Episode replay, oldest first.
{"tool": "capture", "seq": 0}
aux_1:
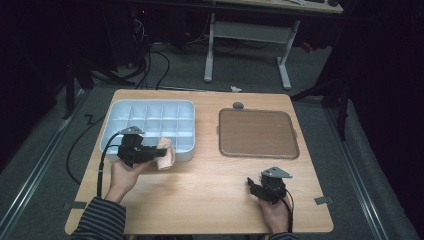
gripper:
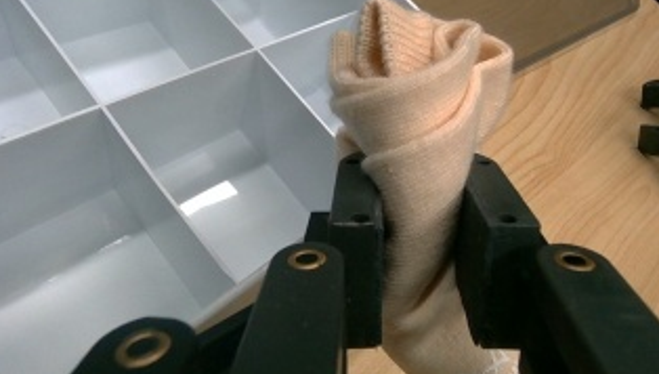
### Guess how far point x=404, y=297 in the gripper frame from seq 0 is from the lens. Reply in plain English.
That's 3.7 inches.

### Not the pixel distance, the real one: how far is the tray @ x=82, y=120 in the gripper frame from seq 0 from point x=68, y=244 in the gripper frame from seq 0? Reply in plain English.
Around 2.2 inches.

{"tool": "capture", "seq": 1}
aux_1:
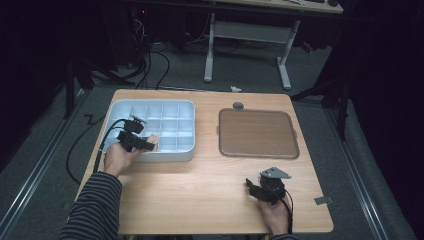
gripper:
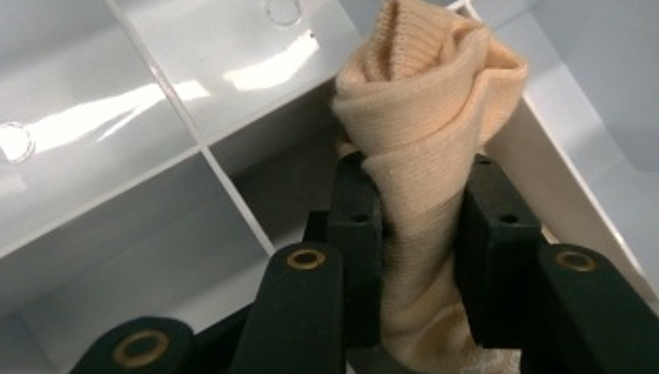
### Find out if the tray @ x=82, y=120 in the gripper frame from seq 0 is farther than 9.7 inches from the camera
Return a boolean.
False

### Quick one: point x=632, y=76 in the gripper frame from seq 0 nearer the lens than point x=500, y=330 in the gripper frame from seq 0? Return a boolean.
False

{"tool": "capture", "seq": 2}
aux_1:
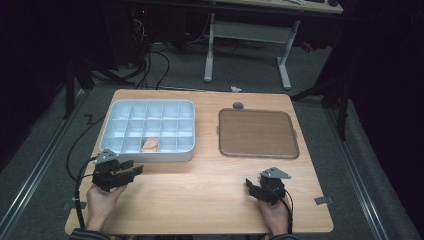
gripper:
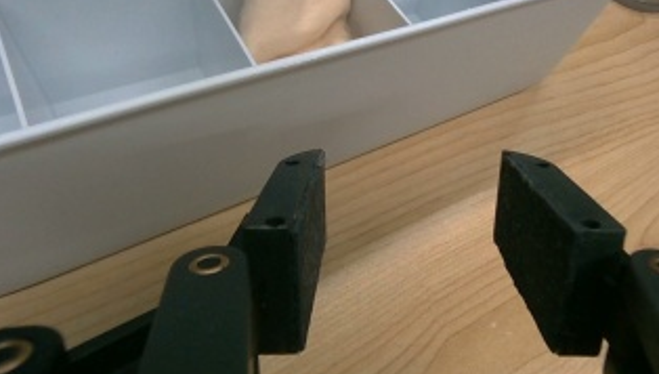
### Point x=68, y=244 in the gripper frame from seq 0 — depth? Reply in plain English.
About 7.1 inches.

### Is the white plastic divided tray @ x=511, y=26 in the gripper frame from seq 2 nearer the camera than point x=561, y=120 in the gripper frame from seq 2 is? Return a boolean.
True

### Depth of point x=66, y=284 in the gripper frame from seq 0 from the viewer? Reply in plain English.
I'd say 6.9 inches.

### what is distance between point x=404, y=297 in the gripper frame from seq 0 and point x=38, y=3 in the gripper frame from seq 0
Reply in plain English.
The distance is about 7.8 inches.

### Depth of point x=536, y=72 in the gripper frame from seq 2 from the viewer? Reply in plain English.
Depth: 8.6 inches.

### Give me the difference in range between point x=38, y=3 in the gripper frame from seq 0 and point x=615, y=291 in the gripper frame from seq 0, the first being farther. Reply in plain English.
It's 5.4 inches farther away.

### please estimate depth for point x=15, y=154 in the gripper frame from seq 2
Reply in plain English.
Maybe 3.8 inches.

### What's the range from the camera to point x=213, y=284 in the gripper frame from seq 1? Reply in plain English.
It's roughly 5.2 inches from the lens.

